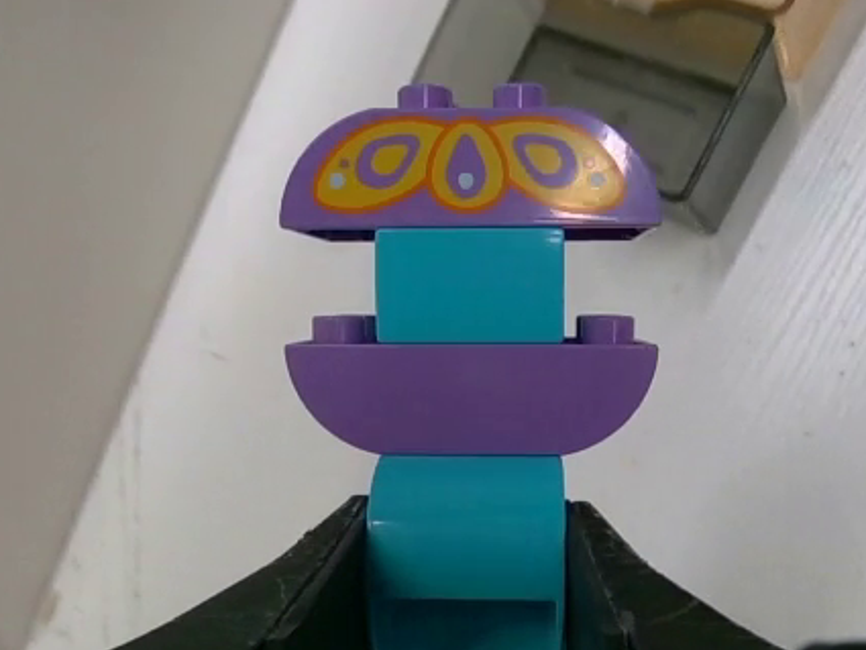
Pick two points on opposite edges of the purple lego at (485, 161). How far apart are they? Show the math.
True size ≈ 5.7 cm
Edge pixels: (296, 163), (640, 160)
Size in pixels = √((640 - 296)² + (163 - 160)²) = 344 px
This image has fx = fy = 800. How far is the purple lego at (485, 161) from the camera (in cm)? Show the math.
Distance from the camera = focal length × true size / size in pixels = 800 × 5.7 / 344 = 13.3 cm
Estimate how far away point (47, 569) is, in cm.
58.7
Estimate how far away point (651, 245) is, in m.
0.396
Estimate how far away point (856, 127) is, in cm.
35.5
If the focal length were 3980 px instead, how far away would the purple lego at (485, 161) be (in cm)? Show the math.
Distance from the camera = focal length × true size / size in pixels = 3980 × 5.7 / 344 = 65.9 cm
